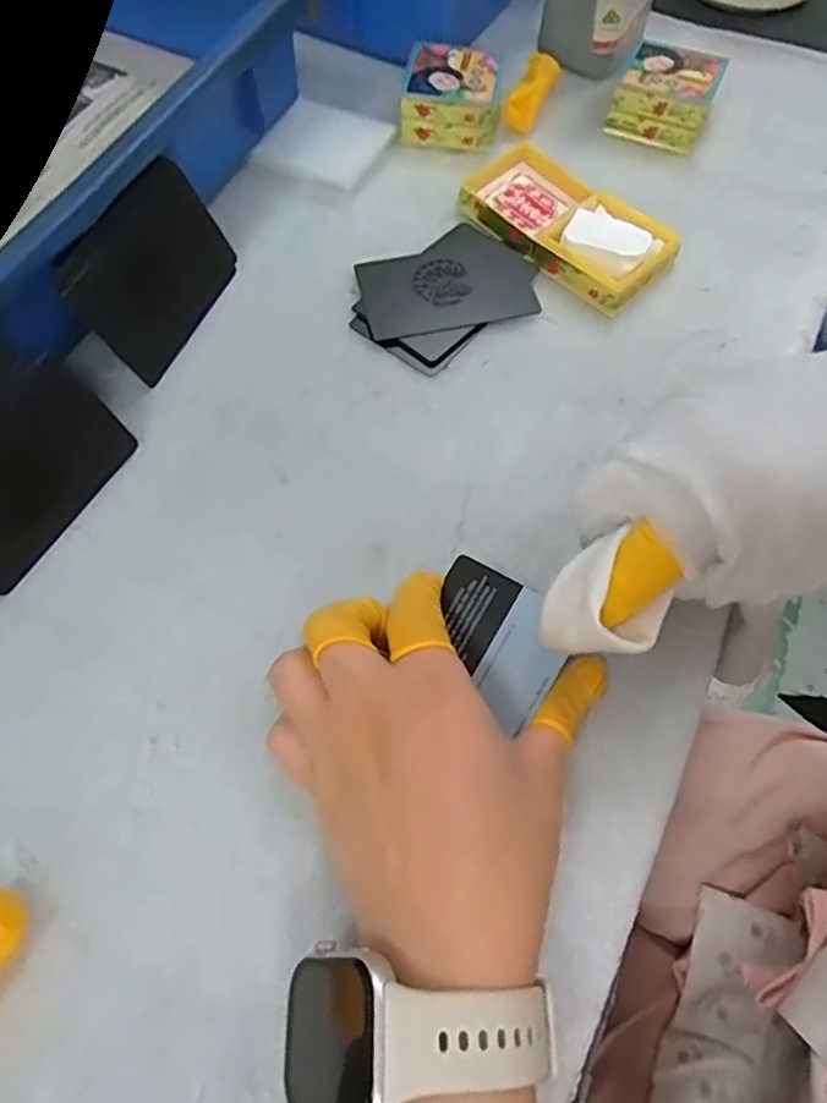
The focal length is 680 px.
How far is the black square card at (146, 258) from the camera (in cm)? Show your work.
Endpoints: (205, 206), (89, 331)
Real size ≈ 7.8 cm
Size in the image = √((205 − 89)² + (331 − 206)²) = 171 px
Distance from the camera = focal length × real size ÷ size in the image = 680 × 7.8 ÷ 171 = 31.0 cm
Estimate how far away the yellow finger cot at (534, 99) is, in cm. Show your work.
Endpoints: (550, 55), (510, 131)
Real size ≈ 5.1 cm
Size in the image = √((550 − 510)² + (131 − 55)²) = 86 px
Distance from the camera = focal length × real size ÷ size in the image = 680 × 5.1 ÷ 86 = 40.3 cm
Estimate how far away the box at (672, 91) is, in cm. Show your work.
Endpoints: (681, 47), (652, 147)
Real size ≈ 6.1 cm
Size in the image = √((681 − 652)² + (147 − 47)²) = 104 px
Distance from the camera = focal length × real size ÷ size in the image = 680 × 6.1 ÷ 104 = 39.9 cm
